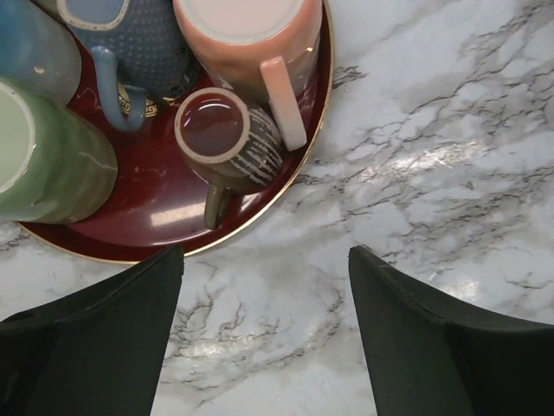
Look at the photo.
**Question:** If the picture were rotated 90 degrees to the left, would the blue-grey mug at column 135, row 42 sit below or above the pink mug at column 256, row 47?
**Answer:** below

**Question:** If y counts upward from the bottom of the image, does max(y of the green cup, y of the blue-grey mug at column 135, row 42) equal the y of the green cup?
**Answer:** no

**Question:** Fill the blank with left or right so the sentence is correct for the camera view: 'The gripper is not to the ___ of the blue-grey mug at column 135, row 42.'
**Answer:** left

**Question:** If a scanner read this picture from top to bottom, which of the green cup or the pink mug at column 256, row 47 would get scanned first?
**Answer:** the pink mug

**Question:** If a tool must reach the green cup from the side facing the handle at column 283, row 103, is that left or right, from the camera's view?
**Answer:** right

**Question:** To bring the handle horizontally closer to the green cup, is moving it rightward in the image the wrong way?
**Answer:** yes

